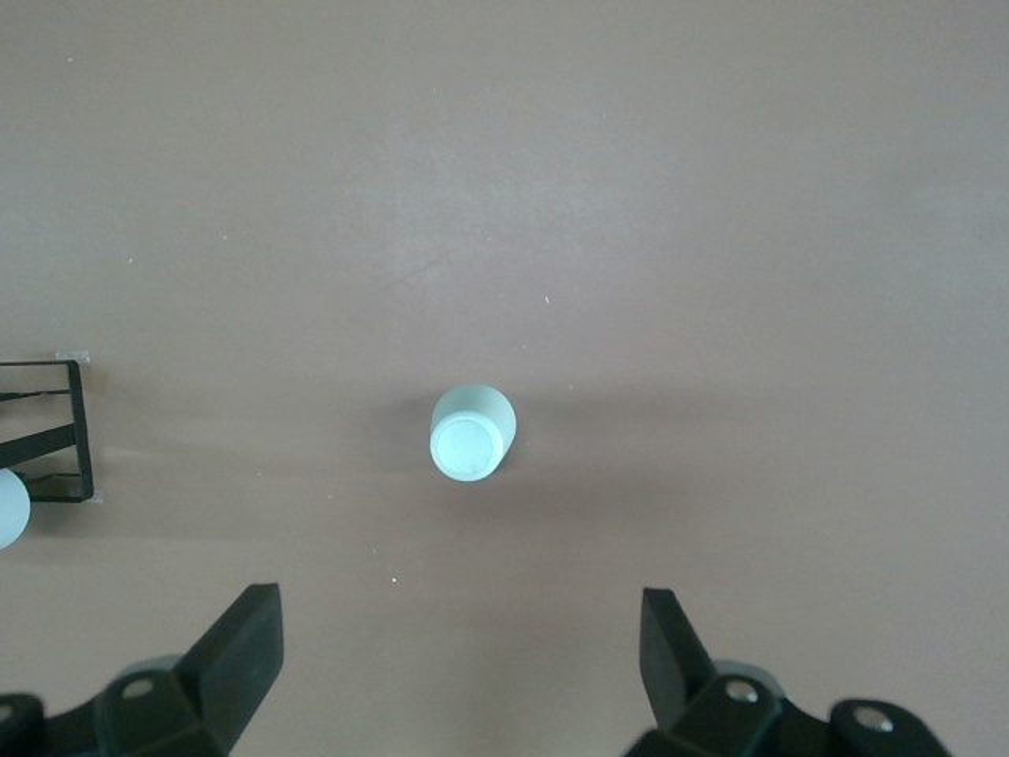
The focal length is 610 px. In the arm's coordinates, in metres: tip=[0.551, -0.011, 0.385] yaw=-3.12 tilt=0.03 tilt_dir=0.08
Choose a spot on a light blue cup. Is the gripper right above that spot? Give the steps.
Light blue cup: at (475, 421)
Going straight down, the gripper lands at: (503, 399)
Gap right in the picture ≈ -0.019 m
Gap up in the picture ≈ -0.006 m
Picture right, in the arm's axes = (cos(yaw), sin(yaw)) = (cos(-3.12), sin(-3.12)) = (-1.000, -0.022)
Picture up, in the arm's axes = (-sin(yaw), cos(yaw)) = (0.022, -1.000)
Move = gap right × picture right + gap up × picture up = -0.019 × (-1.000, -0.022) + (-0.006) × (0.022, -1.000) = (0.019, 0.006) m
Goal = tip + move = (0.551, -0.011) + (0.019, 0.006) = (0.570, -0.005) m
Length of the move = √(0.019² + 0.006²) = 0.01992 m
Lined up (within 0.02 m)? 0.01992 < 0.02, so yes
